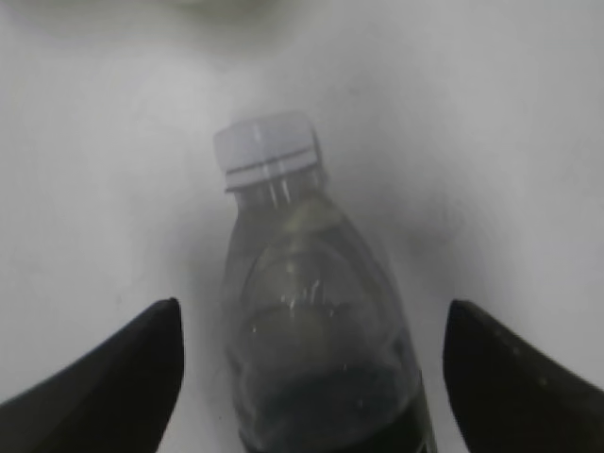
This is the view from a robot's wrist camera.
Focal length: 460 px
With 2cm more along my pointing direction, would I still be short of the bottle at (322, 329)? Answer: Yes.
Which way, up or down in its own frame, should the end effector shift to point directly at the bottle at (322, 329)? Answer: Down.
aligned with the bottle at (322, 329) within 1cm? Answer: No.
